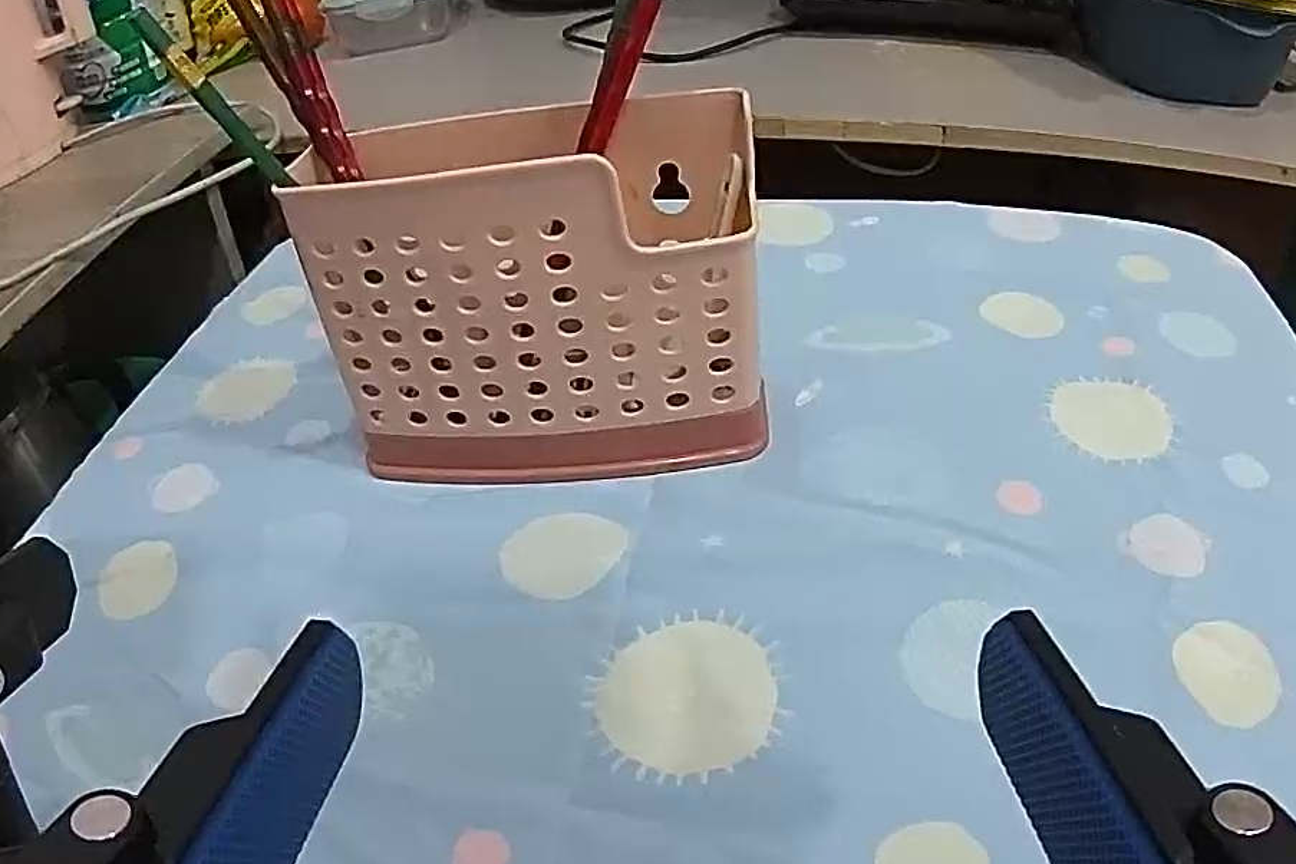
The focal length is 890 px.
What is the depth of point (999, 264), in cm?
50.4
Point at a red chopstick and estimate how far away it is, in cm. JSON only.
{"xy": [622, 58], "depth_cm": 32.2}
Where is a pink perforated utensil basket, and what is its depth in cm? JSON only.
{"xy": [534, 310], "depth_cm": 34.1}
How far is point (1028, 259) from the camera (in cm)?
50.8
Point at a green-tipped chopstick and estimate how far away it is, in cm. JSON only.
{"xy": [207, 96], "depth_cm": 28.5}
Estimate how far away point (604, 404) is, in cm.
37.0
